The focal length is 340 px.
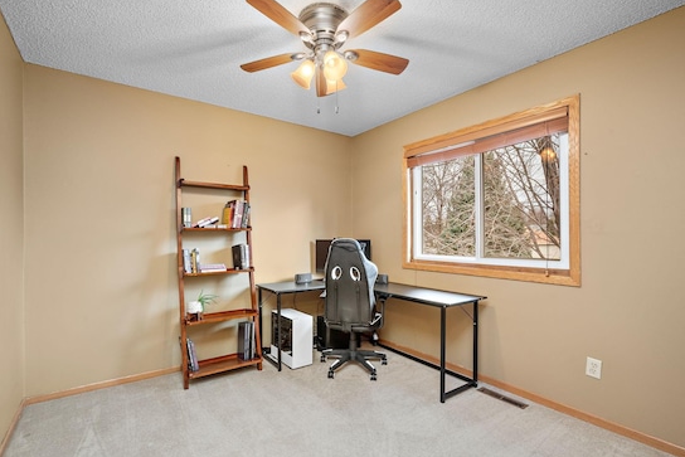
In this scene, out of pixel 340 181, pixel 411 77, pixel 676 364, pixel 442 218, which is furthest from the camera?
pixel 340 181

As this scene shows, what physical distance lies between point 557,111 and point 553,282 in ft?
3.96

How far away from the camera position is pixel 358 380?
2.80 meters

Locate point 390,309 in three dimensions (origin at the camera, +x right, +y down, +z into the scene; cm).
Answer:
(52, 89, 377)

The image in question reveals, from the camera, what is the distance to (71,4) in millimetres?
1777

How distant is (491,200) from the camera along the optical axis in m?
3.05

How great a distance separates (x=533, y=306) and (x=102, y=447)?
117 inches

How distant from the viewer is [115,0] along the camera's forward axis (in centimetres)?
177

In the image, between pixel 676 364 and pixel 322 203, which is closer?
pixel 676 364

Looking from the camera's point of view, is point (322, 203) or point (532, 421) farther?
point (322, 203)

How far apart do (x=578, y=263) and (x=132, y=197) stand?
3398mm

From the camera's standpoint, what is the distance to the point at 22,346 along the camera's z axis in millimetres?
2223

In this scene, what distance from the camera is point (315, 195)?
391 cm

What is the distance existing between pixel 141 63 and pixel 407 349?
11.2 ft

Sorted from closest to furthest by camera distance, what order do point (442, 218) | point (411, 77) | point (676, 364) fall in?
1. point (676, 364)
2. point (411, 77)
3. point (442, 218)

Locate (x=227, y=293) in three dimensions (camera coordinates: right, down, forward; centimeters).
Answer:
(-112, 63, 320)

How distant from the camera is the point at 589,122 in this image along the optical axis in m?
2.35

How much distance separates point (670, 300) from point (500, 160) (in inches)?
57.7

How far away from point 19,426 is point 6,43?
7.72 ft

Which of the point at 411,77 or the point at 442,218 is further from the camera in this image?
the point at 442,218

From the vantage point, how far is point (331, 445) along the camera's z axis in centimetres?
193

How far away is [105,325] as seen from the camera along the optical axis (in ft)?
8.51

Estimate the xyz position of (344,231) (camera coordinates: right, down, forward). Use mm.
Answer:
(9, 35, 4165)
